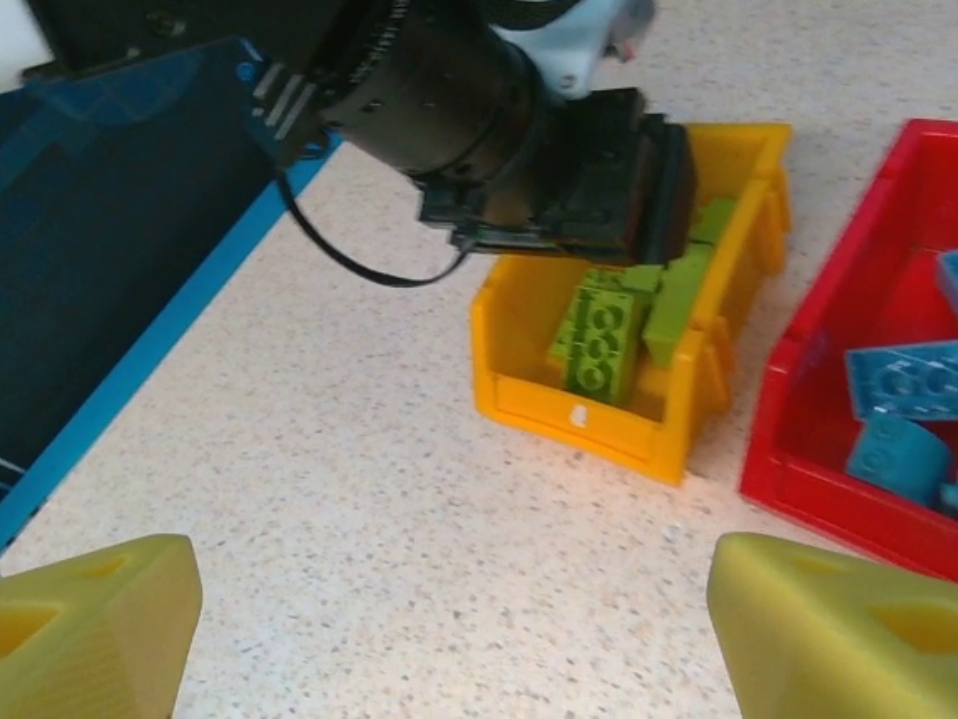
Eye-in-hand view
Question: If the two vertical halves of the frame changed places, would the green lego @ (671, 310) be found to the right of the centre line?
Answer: no

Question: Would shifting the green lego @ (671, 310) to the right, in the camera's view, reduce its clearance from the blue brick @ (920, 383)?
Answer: yes

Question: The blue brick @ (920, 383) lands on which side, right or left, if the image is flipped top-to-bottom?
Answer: right

